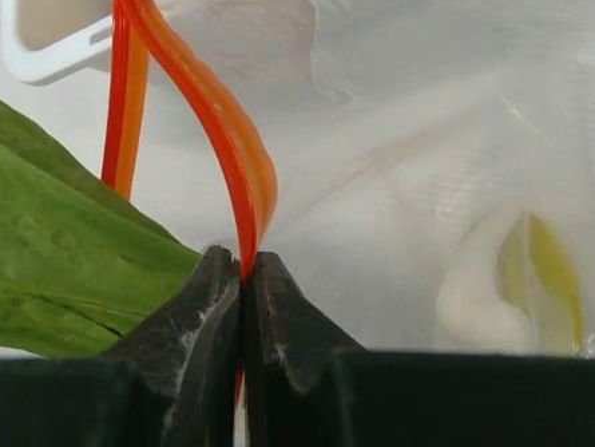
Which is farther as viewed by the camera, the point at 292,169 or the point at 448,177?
the point at 292,169

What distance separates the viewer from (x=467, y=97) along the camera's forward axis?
37.4 cm

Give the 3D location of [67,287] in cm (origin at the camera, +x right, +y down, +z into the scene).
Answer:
(-6.5, 1.8, 16.1)

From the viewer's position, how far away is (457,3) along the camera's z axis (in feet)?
1.24

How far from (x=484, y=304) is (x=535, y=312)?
27 mm

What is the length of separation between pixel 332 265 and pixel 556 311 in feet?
0.45

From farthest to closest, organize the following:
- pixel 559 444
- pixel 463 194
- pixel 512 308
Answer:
pixel 463 194
pixel 512 308
pixel 559 444

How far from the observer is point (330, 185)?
408 millimetres

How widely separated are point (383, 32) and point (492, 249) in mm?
163

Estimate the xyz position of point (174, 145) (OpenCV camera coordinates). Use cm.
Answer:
(-10.6, -6.7, 48.5)

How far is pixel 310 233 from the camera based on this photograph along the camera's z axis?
16.02 inches

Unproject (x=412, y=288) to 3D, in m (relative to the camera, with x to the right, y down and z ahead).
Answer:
(0.071, 0.040, 0.370)

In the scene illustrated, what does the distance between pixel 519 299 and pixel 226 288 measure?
269mm

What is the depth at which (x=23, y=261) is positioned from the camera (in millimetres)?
158

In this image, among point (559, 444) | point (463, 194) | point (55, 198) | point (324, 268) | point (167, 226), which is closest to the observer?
point (559, 444)

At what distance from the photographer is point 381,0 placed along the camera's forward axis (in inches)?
14.71

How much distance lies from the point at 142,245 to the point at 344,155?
257 millimetres

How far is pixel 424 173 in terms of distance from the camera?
1.248ft

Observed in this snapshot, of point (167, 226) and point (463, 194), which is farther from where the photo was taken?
point (167, 226)

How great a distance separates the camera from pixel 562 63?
0.35 m

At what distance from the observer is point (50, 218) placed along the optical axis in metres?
0.16

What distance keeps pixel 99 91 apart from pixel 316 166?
9.94 inches

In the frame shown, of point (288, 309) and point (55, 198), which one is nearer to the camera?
point (288, 309)
